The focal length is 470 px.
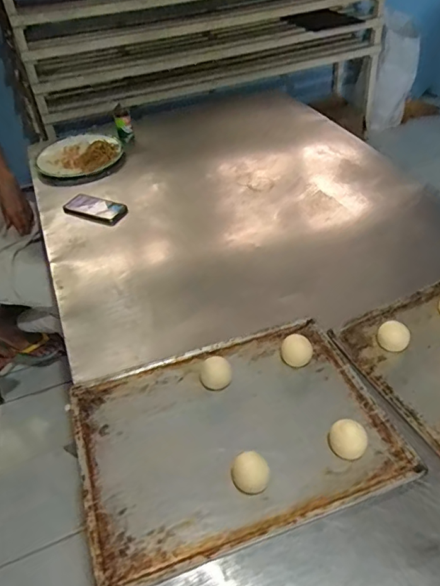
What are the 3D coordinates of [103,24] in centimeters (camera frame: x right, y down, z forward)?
(-62.9, -145.6, 248.0)

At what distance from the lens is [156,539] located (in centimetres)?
61.6

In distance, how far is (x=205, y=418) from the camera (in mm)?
760

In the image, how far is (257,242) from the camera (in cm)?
110.9

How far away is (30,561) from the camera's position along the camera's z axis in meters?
1.404

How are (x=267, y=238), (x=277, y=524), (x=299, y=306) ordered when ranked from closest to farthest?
(x=277, y=524) → (x=299, y=306) → (x=267, y=238)

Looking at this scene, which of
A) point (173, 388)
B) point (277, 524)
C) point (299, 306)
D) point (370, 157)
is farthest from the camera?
point (370, 157)

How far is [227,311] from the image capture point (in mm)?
942

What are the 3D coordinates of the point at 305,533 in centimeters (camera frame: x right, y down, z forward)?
(10.8, 30.5, 62.2)

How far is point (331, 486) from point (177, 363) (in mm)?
318

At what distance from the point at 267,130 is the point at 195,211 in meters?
0.508

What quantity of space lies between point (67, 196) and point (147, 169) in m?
0.293

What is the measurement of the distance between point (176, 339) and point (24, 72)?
2.196 m

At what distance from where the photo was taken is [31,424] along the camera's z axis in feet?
6.136

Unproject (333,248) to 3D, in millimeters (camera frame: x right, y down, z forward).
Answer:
(259, -103, 1084)

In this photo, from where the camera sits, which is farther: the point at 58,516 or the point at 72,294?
the point at 58,516

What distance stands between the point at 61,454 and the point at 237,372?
1.059m

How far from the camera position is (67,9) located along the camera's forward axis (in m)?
2.333

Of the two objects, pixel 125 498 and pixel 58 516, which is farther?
pixel 58 516

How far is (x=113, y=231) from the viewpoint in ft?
3.926

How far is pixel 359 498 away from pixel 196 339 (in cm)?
38.9

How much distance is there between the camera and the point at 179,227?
1.250 metres

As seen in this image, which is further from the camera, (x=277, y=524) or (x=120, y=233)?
(x=120, y=233)
